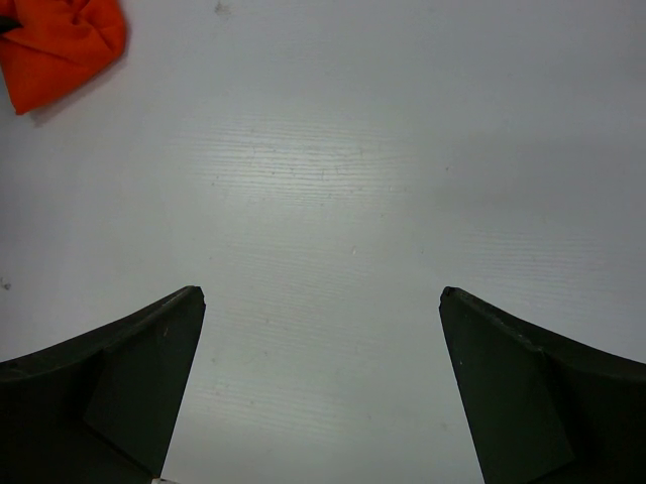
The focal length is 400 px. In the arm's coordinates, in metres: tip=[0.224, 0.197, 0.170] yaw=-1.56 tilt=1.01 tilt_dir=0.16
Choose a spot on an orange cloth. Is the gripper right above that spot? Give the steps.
Orange cloth: at (68, 39)
Going straight down, the gripper lands at: (374, 295)
Offset right in the picture ~ -0.287 m
Offset up in the picture ~ 0.247 m
Picture right, in the arm's axes = (cos(yaw), sin(yaw)) = (cos(-1.56), sin(-1.56)) = (0.011, -1.000)
Picture up, in the arm's axes = (-sin(yaw), cos(yaw)) = (1.000, 0.011)
Move = offset right * picture right + offset up * picture up = -0.287 * (0.011, -1.000) + 0.247 * (1.000, 0.011) = (0.244, 0.290) m
Goal = tip + move = (0.224, 0.197) + (0.244, 0.290) = (0.468, 0.487) m
Length of the move = sqrt(0.244**2 + 0.290**2) = 0.379 m
Lined up (within 0.02 m)? 0.379 >= 0.02, so no
